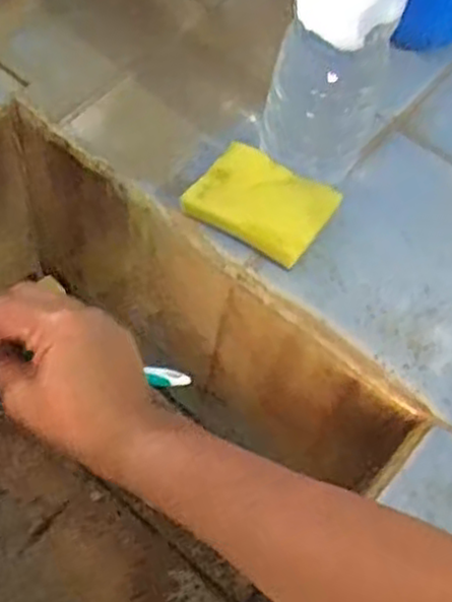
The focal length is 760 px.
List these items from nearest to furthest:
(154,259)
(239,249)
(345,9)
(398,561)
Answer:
(398,561) < (345,9) < (239,249) < (154,259)

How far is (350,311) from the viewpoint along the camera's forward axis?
57.2cm

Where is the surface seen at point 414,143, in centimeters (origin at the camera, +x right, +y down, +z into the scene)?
(15.5, -13.0, 64.5)

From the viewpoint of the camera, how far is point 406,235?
60.6 centimetres

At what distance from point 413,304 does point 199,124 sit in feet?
0.753

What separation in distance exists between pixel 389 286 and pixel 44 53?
361mm

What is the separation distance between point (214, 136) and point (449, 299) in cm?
22.8

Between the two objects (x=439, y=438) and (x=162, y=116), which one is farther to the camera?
(x=162, y=116)

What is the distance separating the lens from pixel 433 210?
2.021 ft

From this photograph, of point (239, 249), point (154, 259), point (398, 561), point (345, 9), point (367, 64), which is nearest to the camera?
point (398, 561)

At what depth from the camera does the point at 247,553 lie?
0.376 meters

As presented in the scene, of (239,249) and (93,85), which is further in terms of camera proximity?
(93,85)

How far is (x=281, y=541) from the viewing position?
36.9 cm

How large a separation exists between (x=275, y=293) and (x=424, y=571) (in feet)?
0.866

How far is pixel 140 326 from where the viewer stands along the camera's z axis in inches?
29.25

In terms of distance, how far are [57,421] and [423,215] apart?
351mm

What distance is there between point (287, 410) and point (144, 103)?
290mm

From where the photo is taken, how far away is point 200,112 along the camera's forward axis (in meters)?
0.649

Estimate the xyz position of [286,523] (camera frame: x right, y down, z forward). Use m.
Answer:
(0.029, 0.108, 0.370)

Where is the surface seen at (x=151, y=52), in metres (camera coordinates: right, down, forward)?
(-0.066, -0.221, 0.680)

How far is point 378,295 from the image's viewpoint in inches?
22.92

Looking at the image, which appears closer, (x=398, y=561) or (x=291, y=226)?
(x=398, y=561)

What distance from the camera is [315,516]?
37.1cm
